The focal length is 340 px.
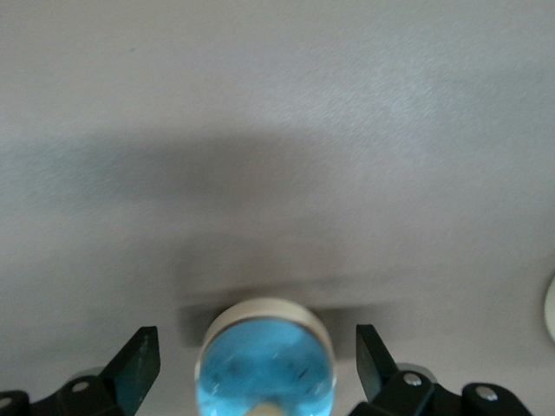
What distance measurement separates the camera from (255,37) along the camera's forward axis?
136 mm

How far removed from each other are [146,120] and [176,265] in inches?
2.59

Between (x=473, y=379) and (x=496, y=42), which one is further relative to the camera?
(x=473, y=379)

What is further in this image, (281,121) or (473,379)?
(473,379)

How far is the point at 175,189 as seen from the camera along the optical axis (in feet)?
0.485

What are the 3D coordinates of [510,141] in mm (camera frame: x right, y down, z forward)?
(101, -30, 146)

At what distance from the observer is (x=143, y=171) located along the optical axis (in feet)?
0.479

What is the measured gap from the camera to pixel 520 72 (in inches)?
5.53

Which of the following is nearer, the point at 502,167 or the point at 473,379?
the point at 502,167

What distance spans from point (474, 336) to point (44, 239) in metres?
0.209

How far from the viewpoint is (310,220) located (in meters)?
0.152

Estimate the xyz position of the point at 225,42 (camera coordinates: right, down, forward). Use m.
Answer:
(-0.022, -0.069, 0.136)

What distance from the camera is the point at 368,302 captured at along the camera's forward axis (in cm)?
16.0

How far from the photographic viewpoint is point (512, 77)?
0.141 meters

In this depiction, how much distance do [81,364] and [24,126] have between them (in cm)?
11.5

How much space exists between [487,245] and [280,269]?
0.319 feet

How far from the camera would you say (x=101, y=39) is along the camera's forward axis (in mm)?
136

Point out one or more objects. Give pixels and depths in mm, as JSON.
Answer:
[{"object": "blue bell", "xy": [264, 363], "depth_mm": 125}]
